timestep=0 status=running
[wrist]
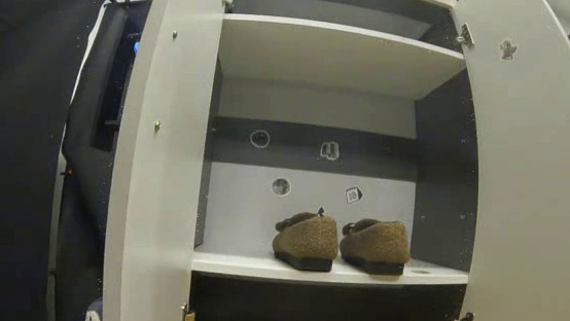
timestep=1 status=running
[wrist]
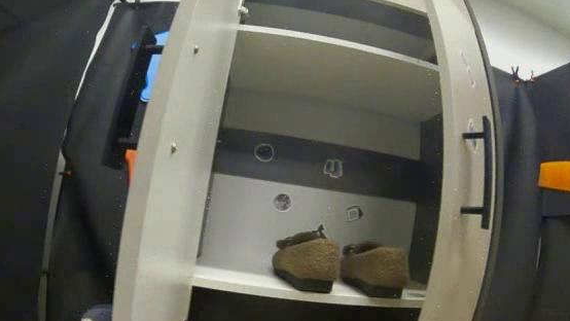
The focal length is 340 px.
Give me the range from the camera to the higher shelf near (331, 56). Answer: 54.3 cm
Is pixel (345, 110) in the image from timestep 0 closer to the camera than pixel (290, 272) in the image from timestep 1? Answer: Nope
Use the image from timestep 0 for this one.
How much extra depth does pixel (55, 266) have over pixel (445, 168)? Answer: 19.2 cm
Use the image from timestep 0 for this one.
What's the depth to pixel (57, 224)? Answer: 83.0 cm
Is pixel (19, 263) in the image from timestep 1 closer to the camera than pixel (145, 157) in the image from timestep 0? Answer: Nope
